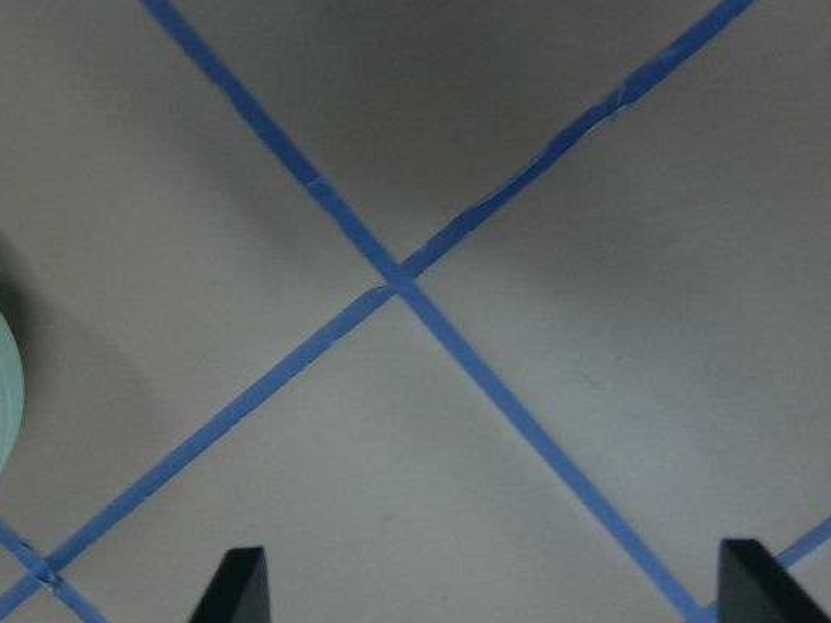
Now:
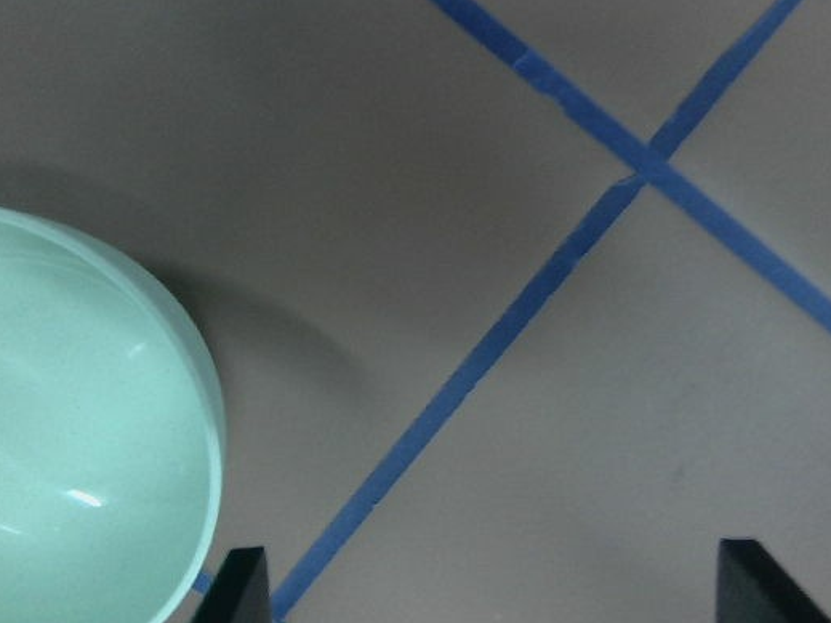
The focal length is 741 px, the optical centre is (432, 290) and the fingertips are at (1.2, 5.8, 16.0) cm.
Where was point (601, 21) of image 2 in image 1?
[379, 167]
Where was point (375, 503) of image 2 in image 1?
[147, 496]
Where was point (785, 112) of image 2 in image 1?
[507, 261]
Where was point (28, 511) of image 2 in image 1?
out of view
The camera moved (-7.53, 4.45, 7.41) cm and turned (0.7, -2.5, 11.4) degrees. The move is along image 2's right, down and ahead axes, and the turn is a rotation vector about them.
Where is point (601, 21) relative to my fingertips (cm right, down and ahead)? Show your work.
Same point in image 1: (379, 167)
Lens distortion: small
Without the rotation = (379, 167) rotated by (-0.7, 2.5, -11.4) degrees = (389, 186)
Disparity in x = 389 - 601 = -212 px
Pixels from centre = 389 - 432 = -43 px
Depth = (focal length × move right - pixels from centre × move ahead) / disparity = (741 × (-7.53) - (-43) × 7.41) / (-212) = (-5579.73 - (-318.63)) / (-212) = -5261.1 / (-212) = 24.8 cm
Right of the camera = (x - centre x) × depth / focal length = (601 - 432) × 24.8 / 741 = 5.7 cm
Down from the camera = (y - centre y) × depth / focal length = (21 - 290) × 24.8 / 741 = -9.0 cm
Offset = (right, down, depth) - fingertips = (5.7, -9.0, 24.8) - (1.2, 5.8, 16.0) = (4.5, -14.8, 8.8) cm
Between the fingers? no
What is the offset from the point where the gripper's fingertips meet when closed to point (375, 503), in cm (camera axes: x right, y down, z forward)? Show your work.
Same point in image 1: (147, 496)
Lens distortion: small
Without the rotation = (147, 496) rotated by (-0.7, 2.5, -11.4) degrees = (229, 551)
Disparity in x = 229 - 375 = -146 px
Pixels from centre = 229 - 432 = -203 px
Depth = (focal length × move right - pixels from centre × move ahead) / disparity = (741 × (-7.53) - (-203) × 7.41) / (-146) = (-5579.73 - (-1504.23)) / (-146) = -4075.5 / (-146) = 27.9 cm
Right of the camera = (x - centre x) × depth / focal length = (375 - 432) × 27.9 / 741 = -2.1 cm
Down from the camera = (y - centre y) × depth / focal length = (503 - 290) × 27.9 / 741 = 8.0 cm
Offset = (right, down, depth) - fingertips = (-2.1, 8.0, 27.9) - (1.2, 5.8, 16.0) = (-3.3, 2.2, 11.9) cm
Between the fingers? no
